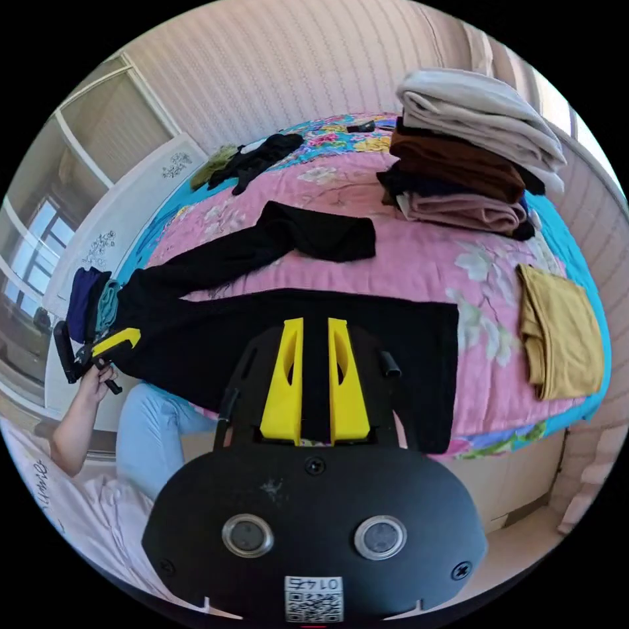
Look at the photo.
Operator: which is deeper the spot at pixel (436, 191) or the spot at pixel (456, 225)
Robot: The spot at pixel (456, 225)
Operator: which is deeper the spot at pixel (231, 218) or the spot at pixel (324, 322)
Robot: The spot at pixel (231, 218)
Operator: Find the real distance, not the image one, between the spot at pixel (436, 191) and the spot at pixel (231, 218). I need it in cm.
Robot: 61.6 cm
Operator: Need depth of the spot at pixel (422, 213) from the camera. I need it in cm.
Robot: 31.6 cm
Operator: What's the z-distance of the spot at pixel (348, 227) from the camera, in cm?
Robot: 34.3 cm
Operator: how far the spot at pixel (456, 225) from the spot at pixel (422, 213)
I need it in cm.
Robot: 8.5 cm
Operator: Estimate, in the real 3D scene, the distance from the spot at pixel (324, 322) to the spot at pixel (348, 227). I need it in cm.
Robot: 19.9 cm
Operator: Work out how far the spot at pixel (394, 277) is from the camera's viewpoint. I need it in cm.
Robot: 29.9 cm
